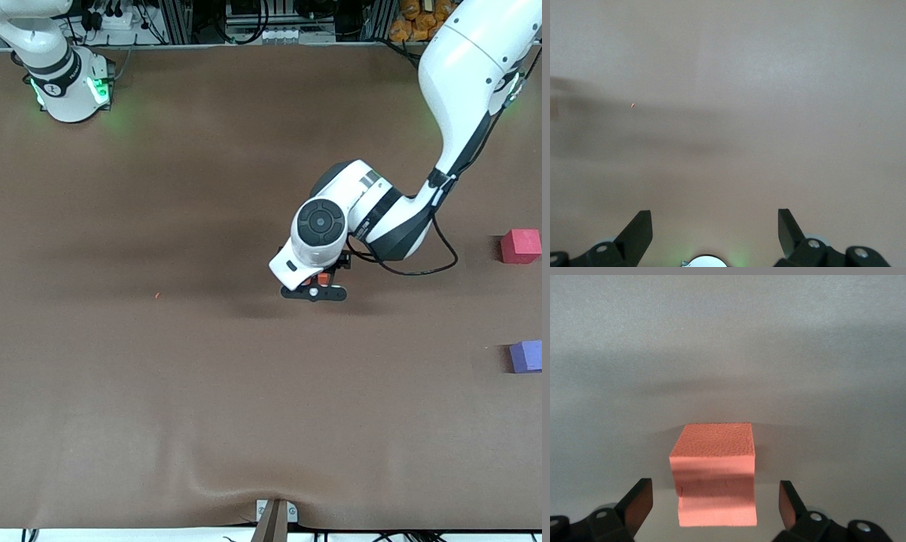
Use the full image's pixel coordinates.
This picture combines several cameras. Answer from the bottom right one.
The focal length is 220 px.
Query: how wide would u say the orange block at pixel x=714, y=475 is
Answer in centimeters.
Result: Maybe 5.5 cm.
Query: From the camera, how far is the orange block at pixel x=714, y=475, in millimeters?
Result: Approximately 147 mm.
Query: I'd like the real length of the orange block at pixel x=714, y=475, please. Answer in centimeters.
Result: I make the orange block at pixel x=714, y=475 about 8.1 cm.
